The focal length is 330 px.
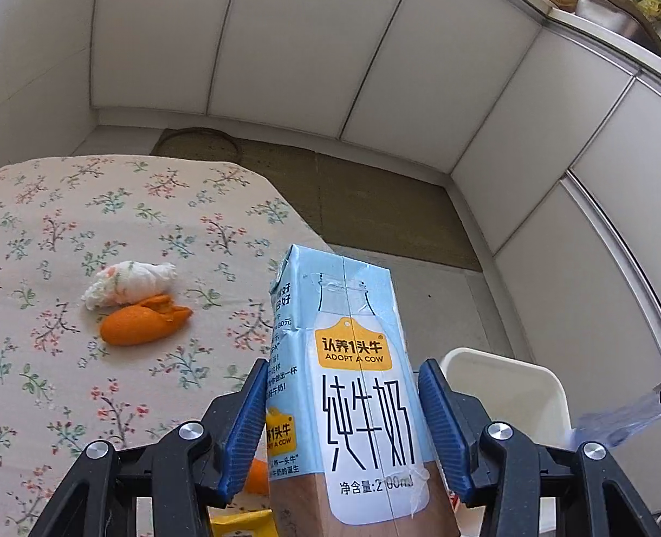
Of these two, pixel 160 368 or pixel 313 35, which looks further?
pixel 313 35

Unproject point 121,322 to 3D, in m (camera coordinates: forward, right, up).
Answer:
(0.238, -0.176, -0.042)

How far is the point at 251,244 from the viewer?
0.360 meters

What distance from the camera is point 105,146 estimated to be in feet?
2.557

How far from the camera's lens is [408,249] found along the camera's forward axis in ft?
2.843

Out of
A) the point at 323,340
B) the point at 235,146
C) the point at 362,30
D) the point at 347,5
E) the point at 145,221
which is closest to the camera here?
the point at 323,340

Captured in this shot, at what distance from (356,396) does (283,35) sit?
2.893 feet

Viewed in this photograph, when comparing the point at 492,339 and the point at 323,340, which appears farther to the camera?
the point at 492,339

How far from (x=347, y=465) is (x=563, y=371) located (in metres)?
0.683

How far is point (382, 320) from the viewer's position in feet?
0.384

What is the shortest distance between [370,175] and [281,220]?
0.705 metres

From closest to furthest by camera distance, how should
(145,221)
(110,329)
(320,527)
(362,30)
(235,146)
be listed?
(320,527)
(110,329)
(145,221)
(362,30)
(235,146)

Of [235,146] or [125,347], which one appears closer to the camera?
[125,347]

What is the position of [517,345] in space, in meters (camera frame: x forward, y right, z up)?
(0.721, 0.464, -0.189)

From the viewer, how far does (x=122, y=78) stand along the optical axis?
2.308ft

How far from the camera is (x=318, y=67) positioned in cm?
77.6

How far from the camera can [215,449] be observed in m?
0.070

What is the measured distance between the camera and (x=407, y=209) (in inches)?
38.76

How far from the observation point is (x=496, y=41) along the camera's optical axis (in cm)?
69.3

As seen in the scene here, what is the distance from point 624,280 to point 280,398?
0.653 m

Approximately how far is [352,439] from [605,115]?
2.635 ft

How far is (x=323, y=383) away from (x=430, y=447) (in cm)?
4.0

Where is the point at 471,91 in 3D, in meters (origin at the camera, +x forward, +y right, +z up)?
(0.829, 0.409, 0.532)
